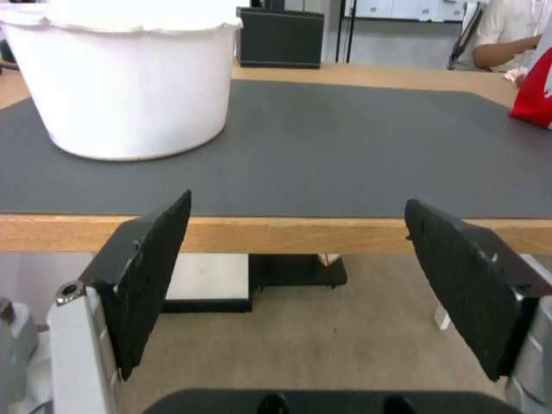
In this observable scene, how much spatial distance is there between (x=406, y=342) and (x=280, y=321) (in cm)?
51.4

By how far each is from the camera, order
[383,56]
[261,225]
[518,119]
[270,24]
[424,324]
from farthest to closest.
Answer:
[383,56]
[424,324]
[270,24]
[518,119]
[261,225]

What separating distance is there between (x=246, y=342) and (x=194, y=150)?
88.3 centimetres

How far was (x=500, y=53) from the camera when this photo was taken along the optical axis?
1614 millimetres

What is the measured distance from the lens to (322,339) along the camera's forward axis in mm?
1108

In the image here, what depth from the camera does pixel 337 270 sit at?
134.1 centimetres

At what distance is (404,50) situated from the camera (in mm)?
2903

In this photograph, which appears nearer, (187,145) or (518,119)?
(187,145)

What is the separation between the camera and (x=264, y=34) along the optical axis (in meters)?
0.65

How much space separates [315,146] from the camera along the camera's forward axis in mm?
344

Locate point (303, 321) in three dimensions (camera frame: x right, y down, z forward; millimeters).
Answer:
(118, 352, 1159)

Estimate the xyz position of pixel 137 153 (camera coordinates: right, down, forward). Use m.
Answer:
(-0.138, -0.041, 0.282)

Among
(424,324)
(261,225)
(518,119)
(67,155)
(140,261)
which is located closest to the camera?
(140,261)

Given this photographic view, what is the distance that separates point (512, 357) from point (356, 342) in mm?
1122

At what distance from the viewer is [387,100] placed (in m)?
0.51

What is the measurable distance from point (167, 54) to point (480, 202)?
317 millimetres

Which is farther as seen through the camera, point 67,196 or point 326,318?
point 326,318

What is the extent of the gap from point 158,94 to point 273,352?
0.94 m

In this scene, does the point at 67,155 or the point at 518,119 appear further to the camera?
the point at 518,119

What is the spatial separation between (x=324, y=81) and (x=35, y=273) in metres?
1.10

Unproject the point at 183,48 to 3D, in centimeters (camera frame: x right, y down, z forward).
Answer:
(-8.1, -10.6, 24.9)

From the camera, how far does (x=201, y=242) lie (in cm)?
23.6

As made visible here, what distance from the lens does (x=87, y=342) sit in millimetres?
64
